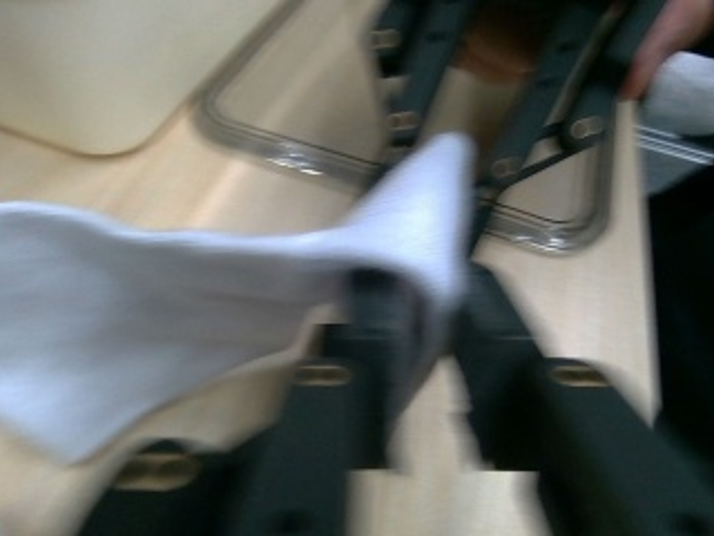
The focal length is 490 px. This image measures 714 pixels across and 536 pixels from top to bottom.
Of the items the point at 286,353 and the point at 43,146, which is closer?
the point at 286,353

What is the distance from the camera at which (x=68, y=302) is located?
0.113 metres

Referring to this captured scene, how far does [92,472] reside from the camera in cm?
13.7

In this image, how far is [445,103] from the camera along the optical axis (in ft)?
0.835

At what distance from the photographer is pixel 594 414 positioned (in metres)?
0.060

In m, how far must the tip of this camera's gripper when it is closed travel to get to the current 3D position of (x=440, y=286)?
0.027

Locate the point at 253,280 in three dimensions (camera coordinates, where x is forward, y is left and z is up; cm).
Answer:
(9.9, 2.1, -0.3)

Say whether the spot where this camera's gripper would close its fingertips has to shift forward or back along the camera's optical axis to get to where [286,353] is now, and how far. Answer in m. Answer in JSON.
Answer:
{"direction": "forward", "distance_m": 0.057}

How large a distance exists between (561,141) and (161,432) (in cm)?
14.5

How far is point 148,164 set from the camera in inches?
8.54

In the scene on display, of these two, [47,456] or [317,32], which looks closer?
[47,456]

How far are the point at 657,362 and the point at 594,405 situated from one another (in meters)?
0.173

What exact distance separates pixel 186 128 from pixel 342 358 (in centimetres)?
19.2

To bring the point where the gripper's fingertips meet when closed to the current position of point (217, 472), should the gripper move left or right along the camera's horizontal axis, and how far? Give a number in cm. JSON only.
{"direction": "left", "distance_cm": 3.1}

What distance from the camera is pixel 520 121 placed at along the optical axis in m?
0.131

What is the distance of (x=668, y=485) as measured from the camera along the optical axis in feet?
0.161

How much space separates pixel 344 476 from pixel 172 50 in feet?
0.697

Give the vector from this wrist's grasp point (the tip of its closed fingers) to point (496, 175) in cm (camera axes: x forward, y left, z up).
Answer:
(2.1, -2.5, 3.3)

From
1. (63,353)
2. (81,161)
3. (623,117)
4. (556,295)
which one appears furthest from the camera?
(623,117)

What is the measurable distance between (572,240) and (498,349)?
15.3cm

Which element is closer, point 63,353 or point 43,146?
point 63,353

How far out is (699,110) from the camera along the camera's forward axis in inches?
59.19

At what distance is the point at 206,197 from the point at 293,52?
0.113 metres

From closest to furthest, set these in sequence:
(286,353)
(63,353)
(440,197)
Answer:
(440,197), (63,353), (286,353)

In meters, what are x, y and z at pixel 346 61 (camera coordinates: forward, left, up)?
(0.270, 0.005, 0.115)

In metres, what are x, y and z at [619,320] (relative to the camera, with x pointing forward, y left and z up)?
(0.188, -0.105, -0.021)

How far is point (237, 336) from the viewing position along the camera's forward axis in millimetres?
134
